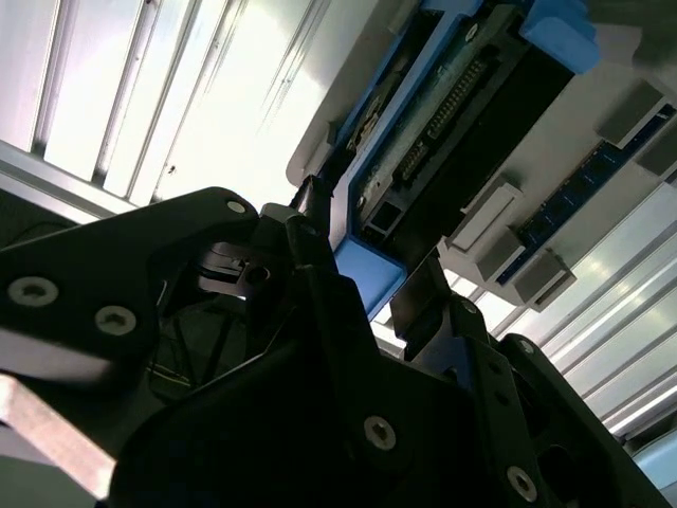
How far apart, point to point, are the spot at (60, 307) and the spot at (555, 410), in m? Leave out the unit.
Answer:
0.10
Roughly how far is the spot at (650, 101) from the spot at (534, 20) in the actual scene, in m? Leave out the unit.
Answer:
0.19
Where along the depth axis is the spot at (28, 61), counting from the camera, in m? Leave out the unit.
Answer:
0.24
